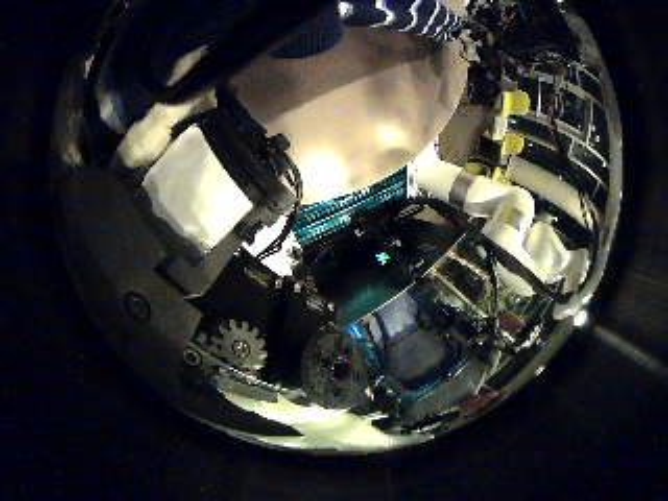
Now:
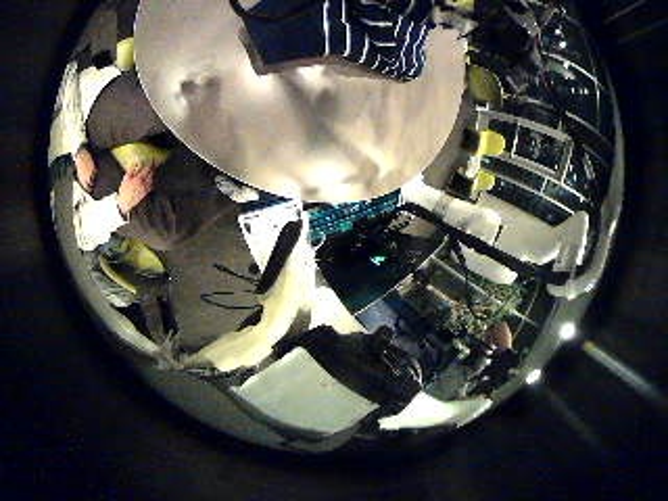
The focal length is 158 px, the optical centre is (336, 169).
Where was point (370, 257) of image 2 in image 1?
[375, 253]
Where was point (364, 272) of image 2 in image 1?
[365, 272]
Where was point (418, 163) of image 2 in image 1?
[422, 135]
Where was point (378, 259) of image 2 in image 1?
[384, 257]
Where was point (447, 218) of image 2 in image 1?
[467, 204]
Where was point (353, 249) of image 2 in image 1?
[357, 243]
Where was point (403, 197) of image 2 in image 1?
[412, 177]
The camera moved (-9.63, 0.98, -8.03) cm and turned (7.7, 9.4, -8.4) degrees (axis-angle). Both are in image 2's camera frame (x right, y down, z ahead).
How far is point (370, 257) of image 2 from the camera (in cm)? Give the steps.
In image 1: (375, 253)
Lens distortion: too large to triangulate
Depth ≈ 42.9 cm
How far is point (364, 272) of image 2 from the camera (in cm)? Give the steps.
In image 1: (365, 272)
Lens distortion: too large to triangulate
Depth ≈ 37.2 cm
